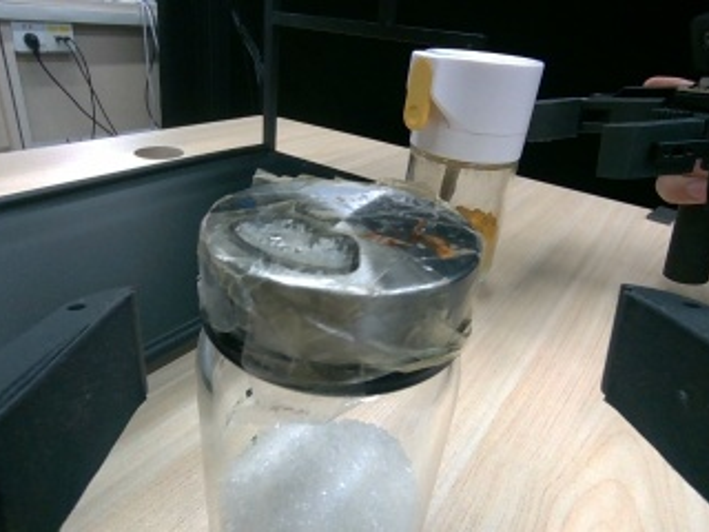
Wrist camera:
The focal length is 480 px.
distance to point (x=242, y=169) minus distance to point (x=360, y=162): -0.09 m.
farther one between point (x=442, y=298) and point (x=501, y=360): Point (x=501, y=360).
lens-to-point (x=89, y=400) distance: 0.07 m.
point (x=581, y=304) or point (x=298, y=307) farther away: Point (x=581, y=304).
